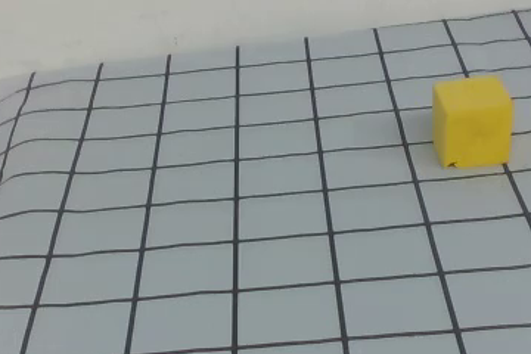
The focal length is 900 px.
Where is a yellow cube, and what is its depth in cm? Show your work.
Location: (474, 109)
Endpoints: (472, 78), (472, 165)
Size in pixels = 165 − 78 = 87 px
True size ≈ 4.8 cm
Depth = focal length × true size / size in pixels = 900 × 4.8 / 87 = 49.7 cm
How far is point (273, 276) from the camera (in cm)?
44.2
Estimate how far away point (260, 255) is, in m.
0.457
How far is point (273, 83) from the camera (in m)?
0.610
